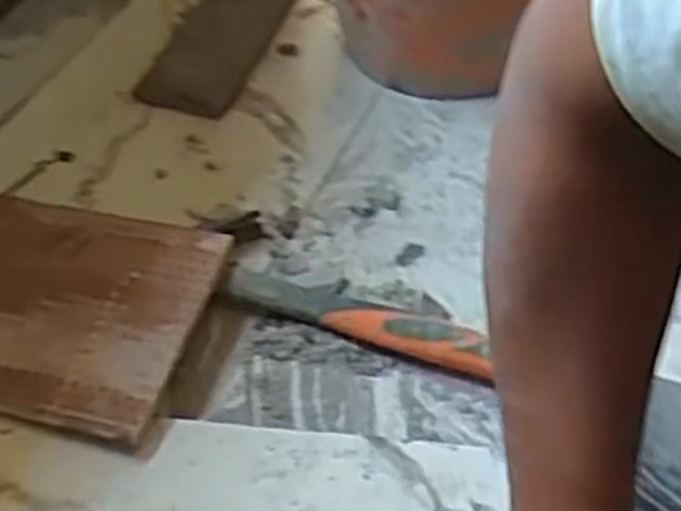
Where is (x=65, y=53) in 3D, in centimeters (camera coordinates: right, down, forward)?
(-27.2, -19.9, 93.3)

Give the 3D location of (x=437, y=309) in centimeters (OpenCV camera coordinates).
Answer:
(7.4, 4.0, 75.0)

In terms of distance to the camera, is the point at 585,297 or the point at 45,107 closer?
the point at 585,297

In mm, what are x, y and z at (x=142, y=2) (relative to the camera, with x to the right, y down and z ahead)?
(-212, -271, 1012)

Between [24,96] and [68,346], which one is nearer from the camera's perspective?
[68,346]

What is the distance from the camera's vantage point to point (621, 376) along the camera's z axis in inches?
15.81

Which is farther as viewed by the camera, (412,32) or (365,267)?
(412,32)

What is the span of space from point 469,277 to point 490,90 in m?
0.22

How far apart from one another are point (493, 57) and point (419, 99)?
8.2 cm

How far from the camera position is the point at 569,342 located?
39.7 cm

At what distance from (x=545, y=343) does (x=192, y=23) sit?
68.4 cm

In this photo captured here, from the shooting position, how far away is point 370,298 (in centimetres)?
75.2

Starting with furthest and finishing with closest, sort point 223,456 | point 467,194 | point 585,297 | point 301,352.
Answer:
point 467,194 > point 301,352 > point 223,456 > point 585,297

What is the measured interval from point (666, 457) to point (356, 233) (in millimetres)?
306

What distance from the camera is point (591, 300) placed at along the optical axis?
39.1 centimetres

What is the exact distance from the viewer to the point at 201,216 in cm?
81.4

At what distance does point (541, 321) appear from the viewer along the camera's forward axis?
39.8 centimetres

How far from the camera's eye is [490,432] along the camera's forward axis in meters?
0.69

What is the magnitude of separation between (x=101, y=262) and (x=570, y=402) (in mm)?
442

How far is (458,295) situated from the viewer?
0.76m

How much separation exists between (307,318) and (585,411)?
352mm

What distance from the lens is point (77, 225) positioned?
775 millimetres

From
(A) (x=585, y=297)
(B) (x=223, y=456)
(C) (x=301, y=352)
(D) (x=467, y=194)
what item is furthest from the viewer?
(D) (x=467, y=194)
